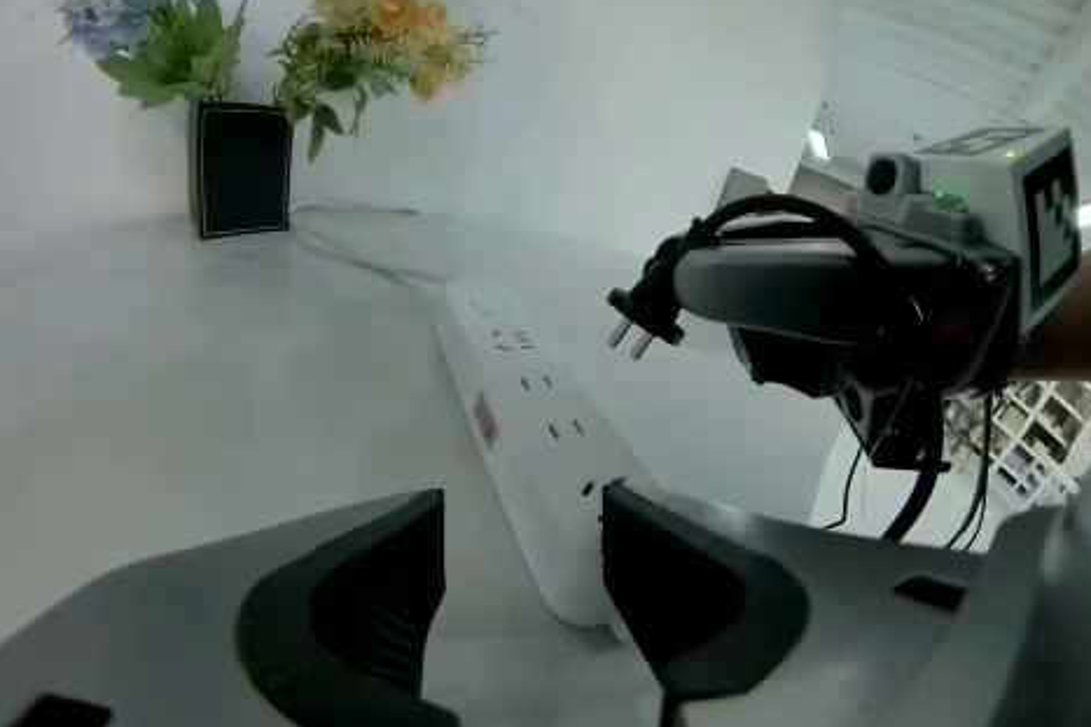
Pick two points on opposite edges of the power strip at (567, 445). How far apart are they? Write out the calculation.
Actual size ≈ 6.0 cm
Edges: (491, 479), (613, 425)
Apparent size = √((613 − 491)² + (479 − 425)²) = 133 px
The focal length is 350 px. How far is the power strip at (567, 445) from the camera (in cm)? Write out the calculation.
Depth = focal length × actual size ÷ apparent size = 350 × 6.0 ÷ 133 = 15.8 cm
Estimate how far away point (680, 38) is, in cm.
62.9
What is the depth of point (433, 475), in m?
0.151
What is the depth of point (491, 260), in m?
0.414
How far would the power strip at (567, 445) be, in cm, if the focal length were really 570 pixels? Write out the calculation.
Depth = focal length × actual size ÷ apparent size = 570 × 6.0 ÷ 133 = 25.7 cm
